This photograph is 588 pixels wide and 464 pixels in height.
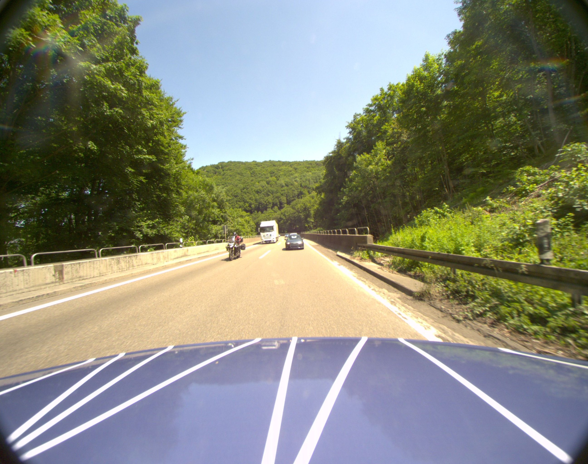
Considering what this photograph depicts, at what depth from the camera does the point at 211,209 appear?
92.1ft

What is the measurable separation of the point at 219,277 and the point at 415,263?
23.0 feet

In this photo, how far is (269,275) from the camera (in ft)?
26.8

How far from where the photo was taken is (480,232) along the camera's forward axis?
7756 millimetres

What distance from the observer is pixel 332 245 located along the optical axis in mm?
18408

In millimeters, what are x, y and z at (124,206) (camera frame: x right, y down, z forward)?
(-12423, -2024, 15047)

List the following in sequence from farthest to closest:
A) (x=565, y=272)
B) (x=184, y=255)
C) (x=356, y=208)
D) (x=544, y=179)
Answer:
(x=356, y=208), (x=184, y=255), (x=544, y=179), (x=565, y=272)

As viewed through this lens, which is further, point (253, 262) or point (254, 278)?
point (253, 262)

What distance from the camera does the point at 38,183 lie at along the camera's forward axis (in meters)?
9.95

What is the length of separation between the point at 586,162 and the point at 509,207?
13.6 feet

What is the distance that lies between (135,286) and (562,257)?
494 inches

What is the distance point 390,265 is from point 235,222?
41.1m

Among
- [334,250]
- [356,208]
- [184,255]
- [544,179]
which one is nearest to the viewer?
[544,179]

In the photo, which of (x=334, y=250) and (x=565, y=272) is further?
(x=334, y=250)

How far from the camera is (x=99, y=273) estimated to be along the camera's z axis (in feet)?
26.9

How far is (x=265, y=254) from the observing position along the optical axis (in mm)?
16820

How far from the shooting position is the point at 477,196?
622 inches

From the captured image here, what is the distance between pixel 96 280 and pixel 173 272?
2.76 meters

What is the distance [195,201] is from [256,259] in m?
15.4

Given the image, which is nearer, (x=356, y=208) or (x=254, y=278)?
(x=254, y=278)

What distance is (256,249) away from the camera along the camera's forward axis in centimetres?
2313

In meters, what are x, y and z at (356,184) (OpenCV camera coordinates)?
(14.04, -11.51, 47.47)

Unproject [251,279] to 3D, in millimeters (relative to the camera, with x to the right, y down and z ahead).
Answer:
(-1623, 1671, 7724)
